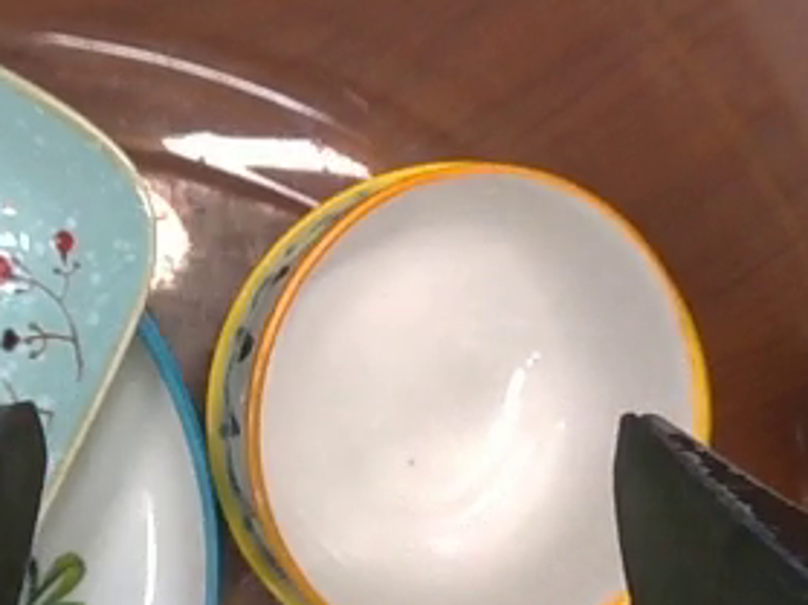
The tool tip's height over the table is 16.9 centimetres.
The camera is 31.7 centimetres above the table.
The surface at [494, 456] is 6.2 centimetres above the table.
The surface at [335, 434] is 7.3 centimetres above the table.
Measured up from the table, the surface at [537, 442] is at 6.1 centimetres.
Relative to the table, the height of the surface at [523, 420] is 6.1 centimetres.
